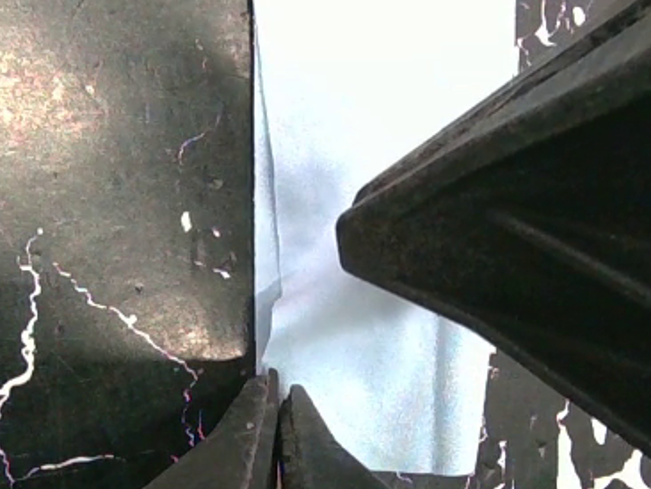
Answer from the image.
**Question:** Which object has the greater depth, the surface at column 637, row 463 or the surface at column 392, row 123?
**Answer:** The surface at column 637, row 463

**Question:** I'd like the distance from the camera to the surface at column 474, row 418.
**Answer:** 17.4 centimetres

**Question:** Quick one: depth of the surface at column 102, row 32?
**Answer:** 13.2 centimetres

**Question:** Estimate depth: the surface at column 404, row 296.
**Answer:** 12.1 centimetres

**Question:** Distance of the surface at column 25, row 299 from the lens?
**Answer:** 12.5 centimetres

**Question:** Could you estimate how far the surface at column 164, row 11 is from the camera?
**Answer:** 13.8 centimetres

**Question:** What's the length of the vector from the surface at column 25, row 299 to the surface at column 404, row 296?
**Answer:** 6.9 centimetres

